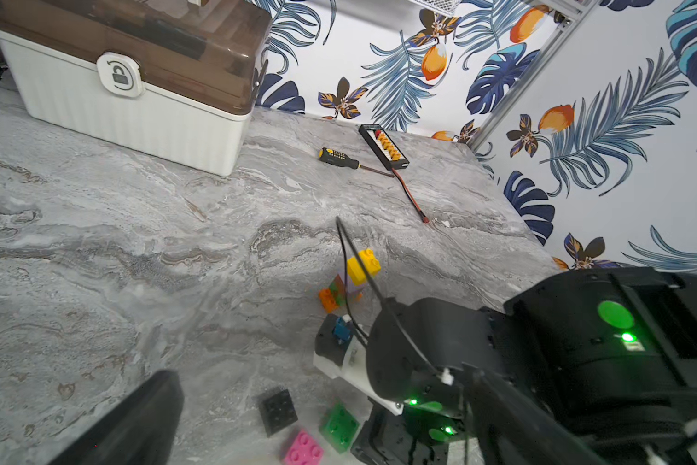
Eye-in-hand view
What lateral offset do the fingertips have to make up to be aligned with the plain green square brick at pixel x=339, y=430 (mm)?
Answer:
right: 17 mm
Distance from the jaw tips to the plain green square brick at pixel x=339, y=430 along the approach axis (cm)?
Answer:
14.6 cm
